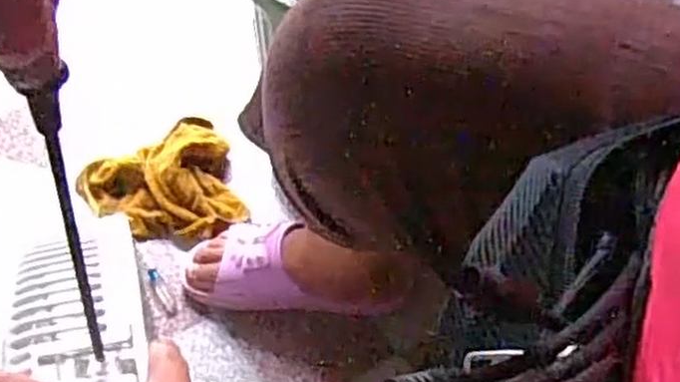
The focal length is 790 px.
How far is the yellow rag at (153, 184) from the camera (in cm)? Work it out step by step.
Endpoints: (90, 208), (229, 143)
Physical span ≈ 18.2 cm
Span in pixels = √((229 − 90)² + (208 − 143)²) = 153 px
Distance from the camera = focal length × physical span ÷ span in pixels = 790 × 18.2 ÷ 153 = 94.0 cm
